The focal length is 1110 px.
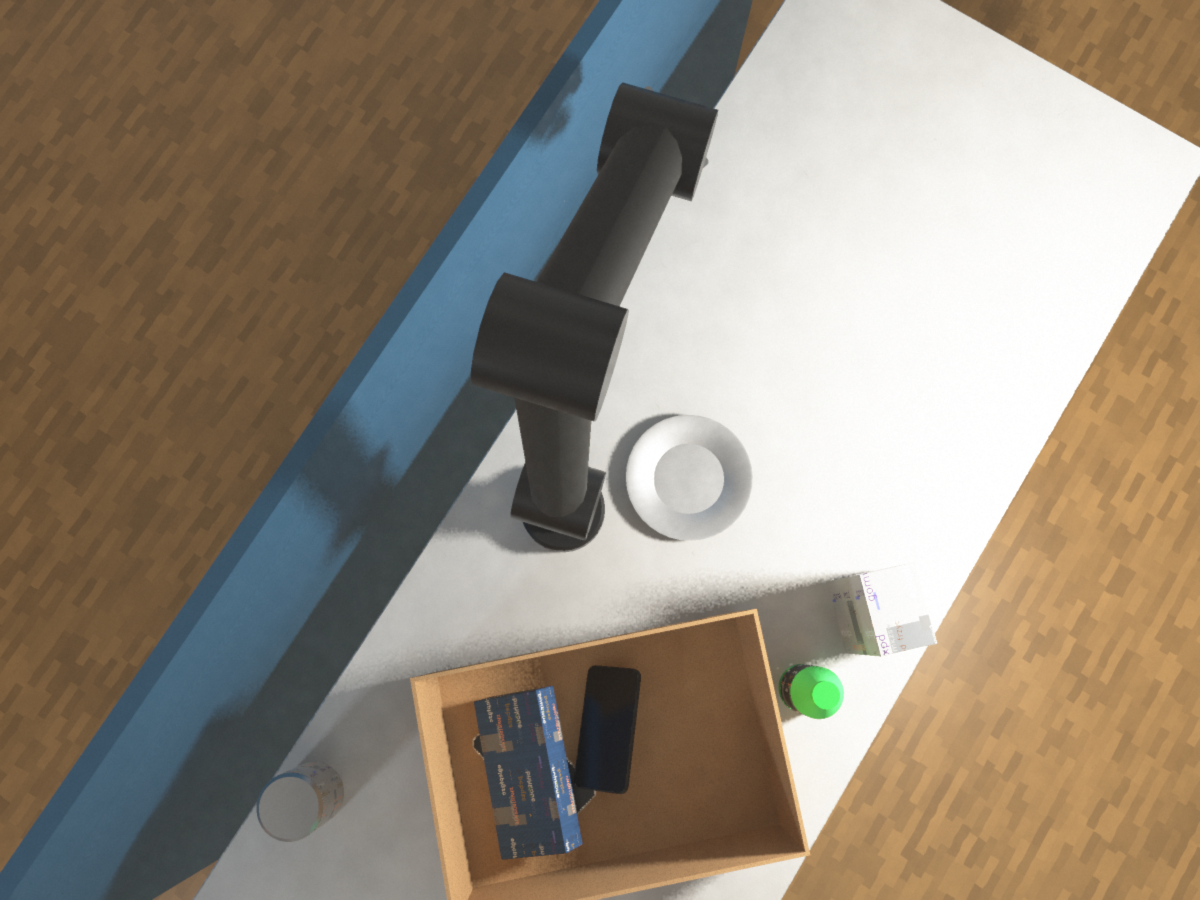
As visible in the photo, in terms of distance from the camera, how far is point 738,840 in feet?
4.21

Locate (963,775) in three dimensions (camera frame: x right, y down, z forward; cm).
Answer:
(64.6, 57.9, 197.8)

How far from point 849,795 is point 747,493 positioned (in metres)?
0.86

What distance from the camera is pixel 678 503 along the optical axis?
1.39 m

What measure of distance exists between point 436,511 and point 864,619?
80.1 centimetres

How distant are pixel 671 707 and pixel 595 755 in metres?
0.11

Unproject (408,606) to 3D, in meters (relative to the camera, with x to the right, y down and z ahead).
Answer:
(-0.236, 0.193, 1.371)

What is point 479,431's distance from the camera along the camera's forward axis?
5.724 ft

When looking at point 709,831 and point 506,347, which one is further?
point 709,831

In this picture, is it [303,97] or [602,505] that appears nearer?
[602,505]

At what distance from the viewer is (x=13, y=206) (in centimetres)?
214.6

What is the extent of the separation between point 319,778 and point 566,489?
0.49 m

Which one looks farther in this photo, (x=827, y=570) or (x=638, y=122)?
(x=827, y=570)

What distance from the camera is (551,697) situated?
1303 mm

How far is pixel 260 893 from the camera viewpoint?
1317mm

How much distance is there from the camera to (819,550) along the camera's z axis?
4.535 ft

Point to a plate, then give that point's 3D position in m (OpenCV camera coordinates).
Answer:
(689, 477), at (0.112, 0.034, 1.393)

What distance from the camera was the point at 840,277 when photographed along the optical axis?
1.44 m
